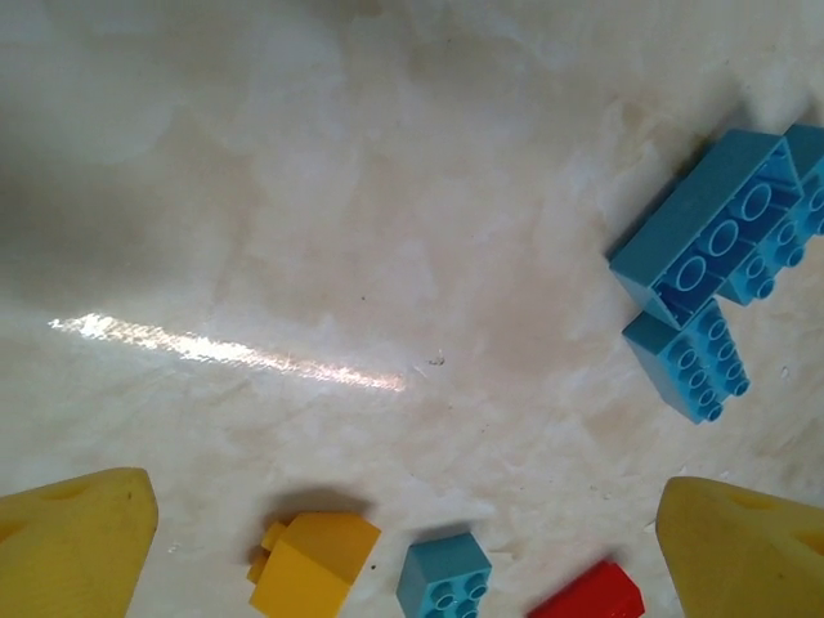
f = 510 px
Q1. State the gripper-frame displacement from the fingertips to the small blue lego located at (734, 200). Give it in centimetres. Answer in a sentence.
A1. You'd move 11.0 cm right, 3.2 cm up and 10.1 cm forward.

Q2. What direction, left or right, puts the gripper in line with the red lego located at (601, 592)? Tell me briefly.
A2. Right, I think.

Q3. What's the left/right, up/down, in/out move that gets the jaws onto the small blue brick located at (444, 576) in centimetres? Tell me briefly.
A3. 1.6 cm right, 11.5 cm down and 6.9 cm forward.

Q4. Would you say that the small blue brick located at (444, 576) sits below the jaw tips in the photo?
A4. Yes.

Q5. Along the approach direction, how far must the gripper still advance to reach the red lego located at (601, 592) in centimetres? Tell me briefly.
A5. Close to 11.8 cm.

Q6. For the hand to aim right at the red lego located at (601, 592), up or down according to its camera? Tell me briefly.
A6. Should be down.

